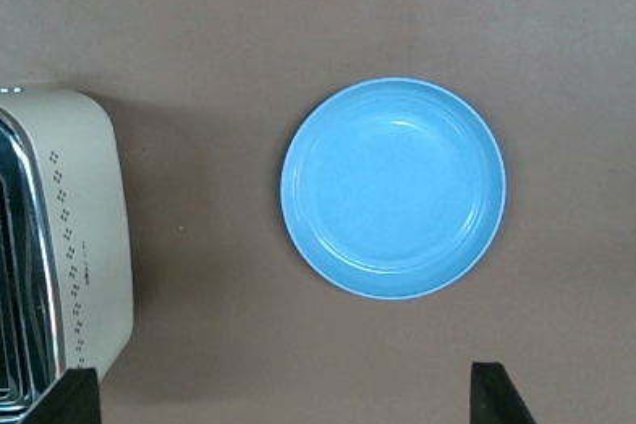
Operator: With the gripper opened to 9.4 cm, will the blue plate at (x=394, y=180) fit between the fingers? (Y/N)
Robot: N
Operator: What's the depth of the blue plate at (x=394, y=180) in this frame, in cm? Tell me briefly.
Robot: The blue plate at (x=394, y=180) lies at roughly 56.7 cm from the camera.
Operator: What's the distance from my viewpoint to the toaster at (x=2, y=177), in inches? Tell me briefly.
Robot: Seen from the camera, the toaster at (x=2, y=177) lies at a depth of 15.1 in.
